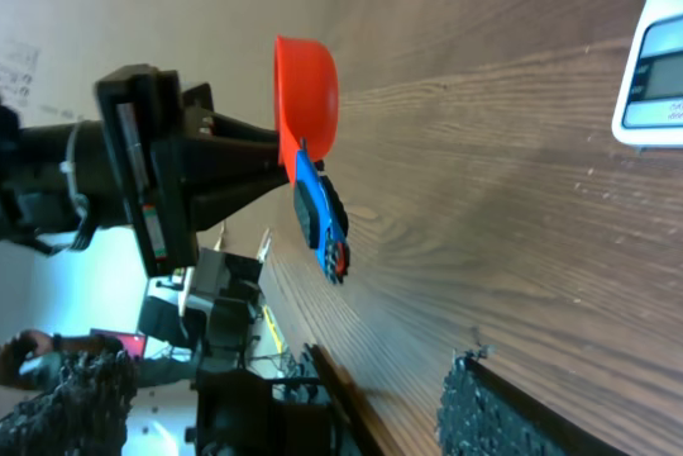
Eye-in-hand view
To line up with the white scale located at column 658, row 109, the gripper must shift right.
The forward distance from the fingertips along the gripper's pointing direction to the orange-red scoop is 12 cm.
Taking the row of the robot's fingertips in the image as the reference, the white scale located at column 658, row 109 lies above it.
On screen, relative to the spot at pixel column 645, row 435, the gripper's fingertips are higher.
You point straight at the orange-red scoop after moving 1 cm to the right and 5 cm up.
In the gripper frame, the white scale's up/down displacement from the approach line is 4 cm up.
